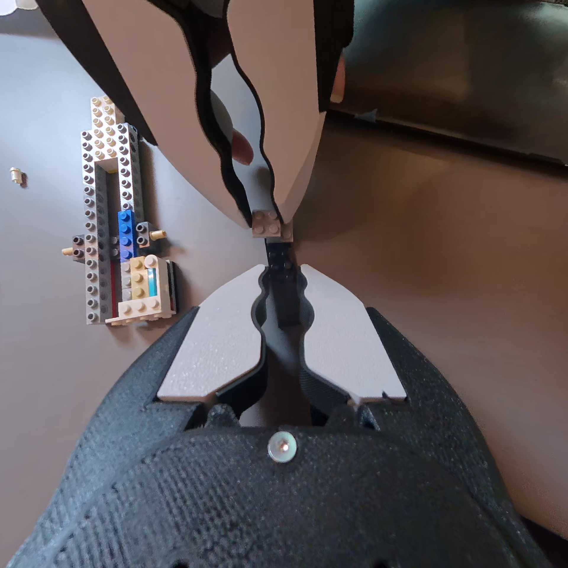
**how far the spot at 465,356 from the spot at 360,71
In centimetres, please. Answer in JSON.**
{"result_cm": 19}

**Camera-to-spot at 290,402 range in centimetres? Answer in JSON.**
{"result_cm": 14}

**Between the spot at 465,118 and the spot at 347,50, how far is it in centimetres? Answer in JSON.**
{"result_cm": 9}

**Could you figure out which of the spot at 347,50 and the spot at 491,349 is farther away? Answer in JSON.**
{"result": "spot at 347,50"}

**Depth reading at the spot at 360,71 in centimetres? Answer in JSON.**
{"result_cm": 15}

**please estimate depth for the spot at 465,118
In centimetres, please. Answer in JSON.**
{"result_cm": 15}

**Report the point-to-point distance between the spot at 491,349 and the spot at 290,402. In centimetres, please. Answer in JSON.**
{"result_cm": 12}

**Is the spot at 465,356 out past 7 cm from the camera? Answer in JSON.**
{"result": true}

